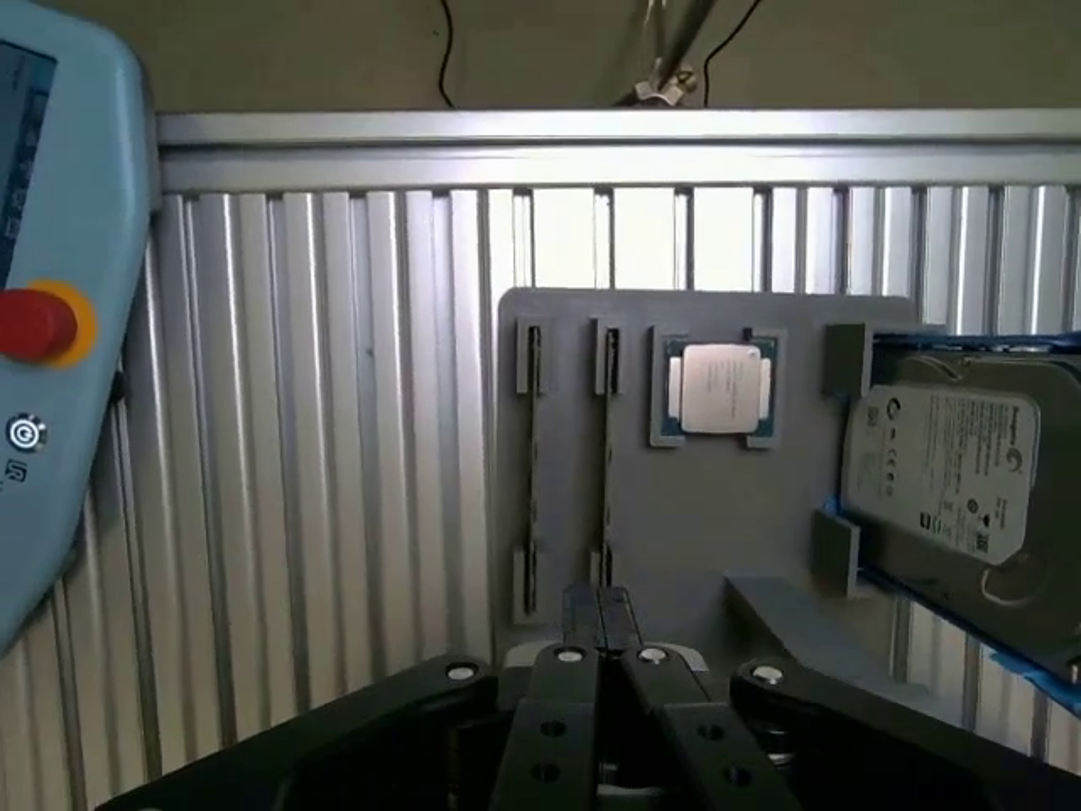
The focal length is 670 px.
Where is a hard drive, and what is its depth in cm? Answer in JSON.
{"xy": [963, 440], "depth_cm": 24.2}
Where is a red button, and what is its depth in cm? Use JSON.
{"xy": [39, 328], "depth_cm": 26.2}
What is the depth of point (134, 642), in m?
0.337
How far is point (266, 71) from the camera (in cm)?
110.5
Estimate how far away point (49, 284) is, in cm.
27.7
